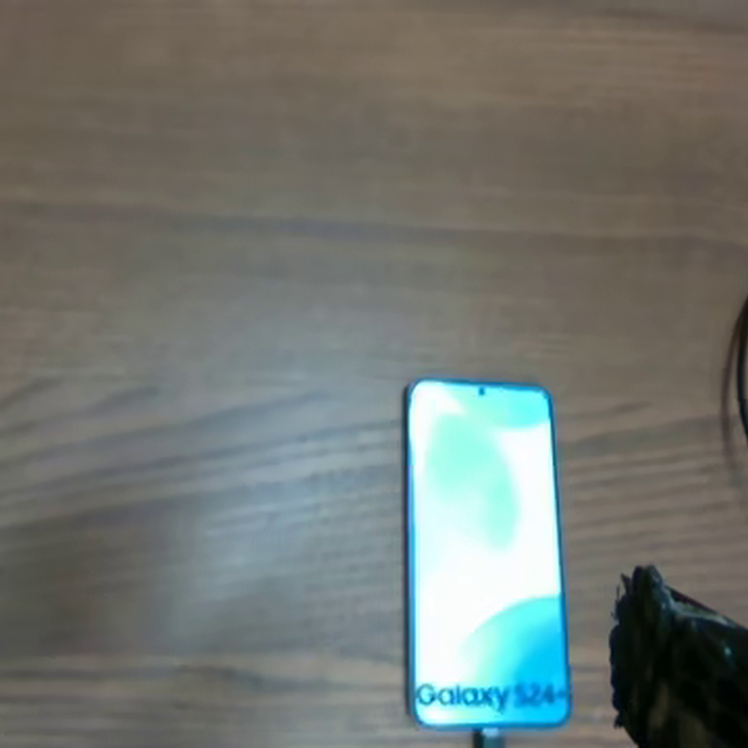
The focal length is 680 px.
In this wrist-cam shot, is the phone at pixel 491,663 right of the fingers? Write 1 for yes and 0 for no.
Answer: 1
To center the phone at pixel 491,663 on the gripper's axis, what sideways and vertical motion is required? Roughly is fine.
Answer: right by 8 centimeters, then down by 18 centimeters
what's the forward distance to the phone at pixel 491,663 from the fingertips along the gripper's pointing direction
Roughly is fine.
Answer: 14 centimeters
